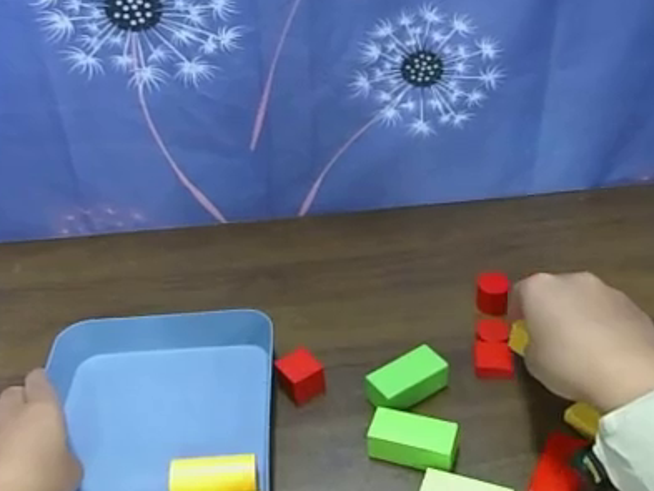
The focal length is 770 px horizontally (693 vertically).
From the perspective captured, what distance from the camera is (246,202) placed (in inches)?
32.87

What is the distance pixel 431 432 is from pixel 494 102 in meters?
0.377

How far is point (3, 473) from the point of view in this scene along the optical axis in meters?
0.498

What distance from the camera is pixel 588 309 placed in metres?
0.509

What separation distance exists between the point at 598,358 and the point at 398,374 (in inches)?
7.19

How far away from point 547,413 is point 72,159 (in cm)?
51.1

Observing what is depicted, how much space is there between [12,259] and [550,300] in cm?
59.1

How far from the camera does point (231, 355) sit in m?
0.661

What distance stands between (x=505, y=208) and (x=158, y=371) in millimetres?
425

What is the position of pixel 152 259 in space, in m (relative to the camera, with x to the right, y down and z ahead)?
(-0.185, 0.017, 0.818)

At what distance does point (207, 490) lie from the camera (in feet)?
1.838

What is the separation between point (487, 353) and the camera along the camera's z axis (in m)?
0.662

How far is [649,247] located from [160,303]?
18.62 inches

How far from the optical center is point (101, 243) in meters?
0.863

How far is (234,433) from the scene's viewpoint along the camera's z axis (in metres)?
0.600

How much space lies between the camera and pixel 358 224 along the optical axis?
85.4 centimetres

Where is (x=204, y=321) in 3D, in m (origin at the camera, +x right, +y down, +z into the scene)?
(-0.107, 0.072, 0.675)

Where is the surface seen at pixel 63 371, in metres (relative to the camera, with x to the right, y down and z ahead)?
(-0.228, 0.120, 0.675)
